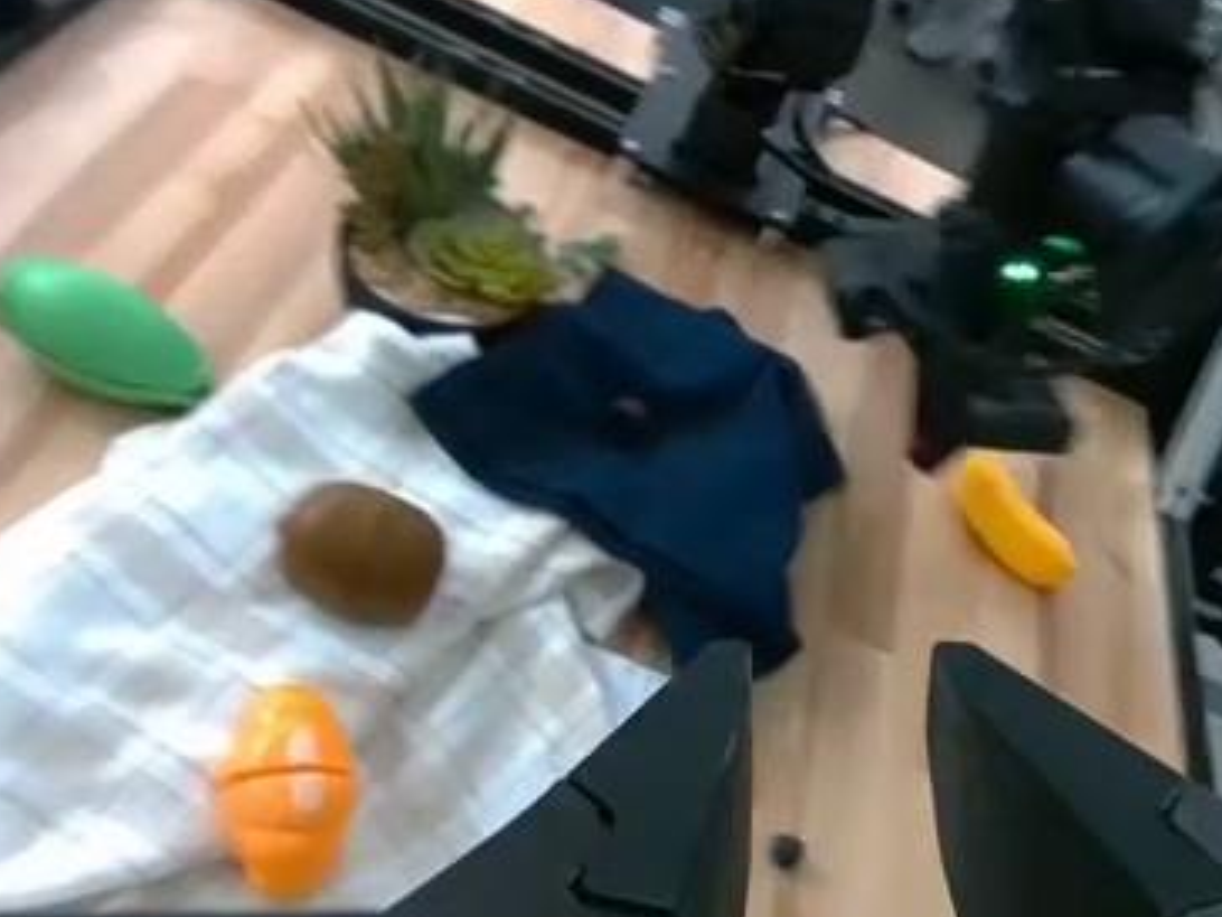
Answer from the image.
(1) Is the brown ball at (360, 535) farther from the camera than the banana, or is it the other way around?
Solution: The farther one is the banana.
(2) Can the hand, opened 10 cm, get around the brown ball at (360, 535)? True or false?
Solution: True.
